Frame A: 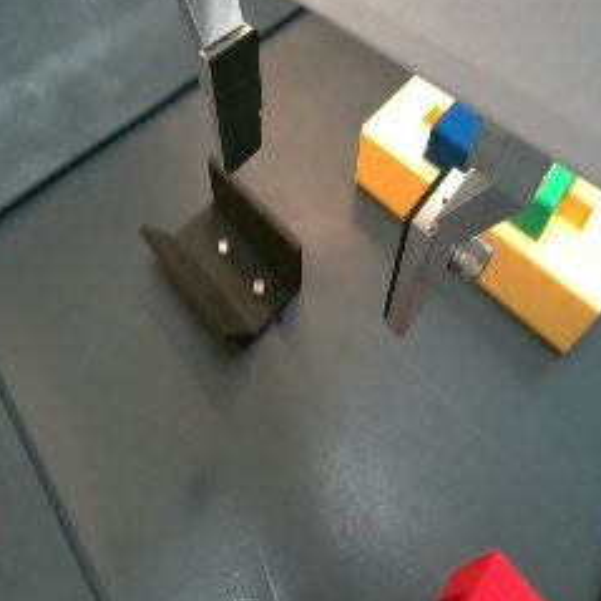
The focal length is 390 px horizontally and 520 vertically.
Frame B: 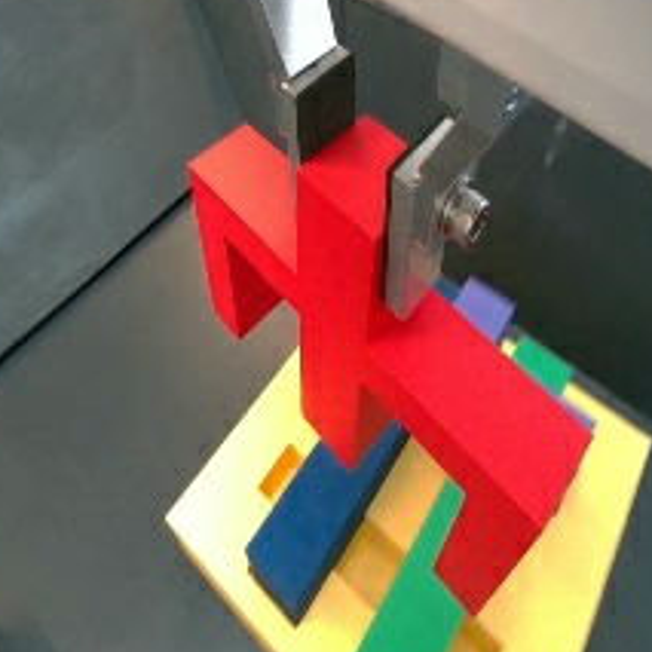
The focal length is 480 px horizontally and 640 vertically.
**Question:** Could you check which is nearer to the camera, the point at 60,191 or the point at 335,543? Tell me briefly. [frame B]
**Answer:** The point at 335,543.

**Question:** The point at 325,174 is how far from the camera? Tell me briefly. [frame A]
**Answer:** 43.0 cm.

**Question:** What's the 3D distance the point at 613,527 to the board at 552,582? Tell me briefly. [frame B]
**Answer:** About 5.1 cm.

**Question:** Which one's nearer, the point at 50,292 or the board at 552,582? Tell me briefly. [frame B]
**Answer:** I'd say the board at 552,582.

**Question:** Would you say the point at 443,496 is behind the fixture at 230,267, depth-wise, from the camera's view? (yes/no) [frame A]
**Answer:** no

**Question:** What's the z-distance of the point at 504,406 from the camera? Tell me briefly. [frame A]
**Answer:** Estimated at 31.9 cm.

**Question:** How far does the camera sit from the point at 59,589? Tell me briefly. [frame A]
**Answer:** Roughly 24.0 cm from the viewpoint.

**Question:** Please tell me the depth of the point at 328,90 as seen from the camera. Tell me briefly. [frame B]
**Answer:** I'd say 13.3 cm.

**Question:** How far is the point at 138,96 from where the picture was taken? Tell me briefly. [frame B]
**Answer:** Close to 50.5 cm.

